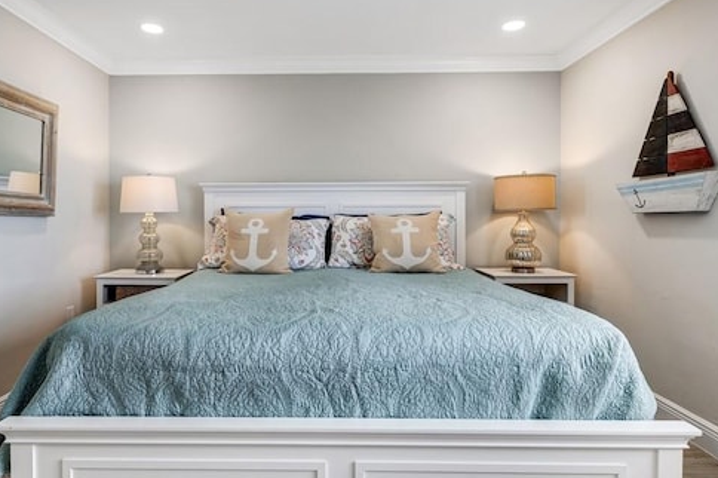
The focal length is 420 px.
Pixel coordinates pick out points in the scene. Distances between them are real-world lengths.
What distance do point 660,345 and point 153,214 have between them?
339 centimetres

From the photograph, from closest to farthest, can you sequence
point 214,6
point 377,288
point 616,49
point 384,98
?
point 377,288 → point 214,6 → point 616,49 → point 384,98

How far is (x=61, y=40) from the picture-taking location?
2.54 metres

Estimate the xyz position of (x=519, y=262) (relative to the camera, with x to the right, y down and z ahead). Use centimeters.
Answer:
(111, 15, 308)

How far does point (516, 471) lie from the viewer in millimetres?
1370

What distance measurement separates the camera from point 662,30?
240 centimetres

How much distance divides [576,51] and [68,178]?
12.0ft

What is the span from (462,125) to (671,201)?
1484 mm

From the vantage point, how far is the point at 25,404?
1.35 meters

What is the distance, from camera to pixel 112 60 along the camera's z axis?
3.05 m

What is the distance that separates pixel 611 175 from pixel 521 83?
3.34 feet

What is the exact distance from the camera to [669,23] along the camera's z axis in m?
2.35

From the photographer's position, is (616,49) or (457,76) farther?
(457,76)

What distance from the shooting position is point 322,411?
4.46 feet

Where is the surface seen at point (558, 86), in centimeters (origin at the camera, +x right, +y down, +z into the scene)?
(153, -119, 338)

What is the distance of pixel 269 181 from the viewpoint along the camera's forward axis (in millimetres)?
3237

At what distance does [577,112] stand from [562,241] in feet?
3.16

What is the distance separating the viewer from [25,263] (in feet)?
7.55

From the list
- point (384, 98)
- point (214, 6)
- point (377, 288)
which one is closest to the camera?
point (377, 288)

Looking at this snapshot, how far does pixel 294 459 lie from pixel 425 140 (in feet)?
8.47

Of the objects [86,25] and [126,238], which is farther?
[126,238]

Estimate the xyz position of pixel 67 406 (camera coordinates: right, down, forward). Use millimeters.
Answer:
(-932, 531, 1290)
